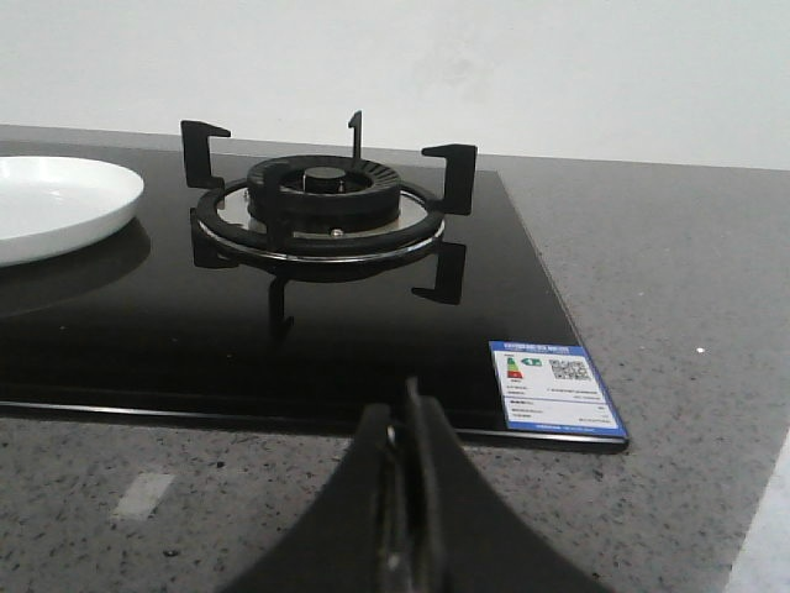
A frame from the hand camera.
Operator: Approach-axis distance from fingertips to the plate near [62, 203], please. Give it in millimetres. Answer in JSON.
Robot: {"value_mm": 322}
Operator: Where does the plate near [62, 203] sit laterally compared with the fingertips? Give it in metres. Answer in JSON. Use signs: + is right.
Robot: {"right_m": -0.236}
